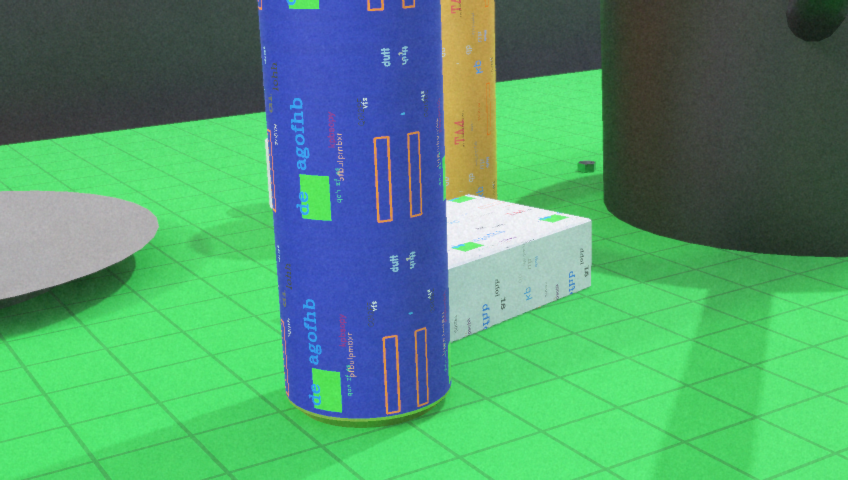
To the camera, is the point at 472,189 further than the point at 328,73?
Yes

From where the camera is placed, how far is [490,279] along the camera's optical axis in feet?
1.398

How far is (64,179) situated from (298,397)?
15.55 inches

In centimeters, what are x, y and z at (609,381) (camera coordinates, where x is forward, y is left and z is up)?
(38.0, -6.1, -4.6)

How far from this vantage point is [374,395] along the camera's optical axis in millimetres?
345

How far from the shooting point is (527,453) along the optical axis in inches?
13.10

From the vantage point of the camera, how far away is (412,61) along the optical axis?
324 millimetres

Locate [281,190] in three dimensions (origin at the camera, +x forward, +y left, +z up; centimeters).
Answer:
(33.9, 4.2, 1.4)

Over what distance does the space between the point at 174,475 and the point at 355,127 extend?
0.361 feet

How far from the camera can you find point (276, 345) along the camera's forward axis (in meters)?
0.421

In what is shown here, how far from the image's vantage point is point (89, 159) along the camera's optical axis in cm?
75.3

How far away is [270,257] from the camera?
528 mm

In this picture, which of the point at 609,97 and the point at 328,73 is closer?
the point at 328,73

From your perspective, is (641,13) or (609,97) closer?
(641,13)

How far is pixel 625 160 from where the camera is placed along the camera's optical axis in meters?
0.555

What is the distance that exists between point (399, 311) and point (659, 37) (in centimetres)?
23.5

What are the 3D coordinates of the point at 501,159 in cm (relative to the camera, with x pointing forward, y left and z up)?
(71.2, -4.8, 4.9)

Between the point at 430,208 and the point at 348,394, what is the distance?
6.0cm

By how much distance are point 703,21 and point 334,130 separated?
0.765 ft

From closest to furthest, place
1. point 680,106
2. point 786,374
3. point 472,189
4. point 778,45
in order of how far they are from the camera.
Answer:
point 786,374, point 778,45, point 680,106, point 472,189

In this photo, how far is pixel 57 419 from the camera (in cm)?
36.6

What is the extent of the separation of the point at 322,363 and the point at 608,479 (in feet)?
0.295

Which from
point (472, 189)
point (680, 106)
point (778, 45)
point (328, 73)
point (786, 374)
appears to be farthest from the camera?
point (472, 189)
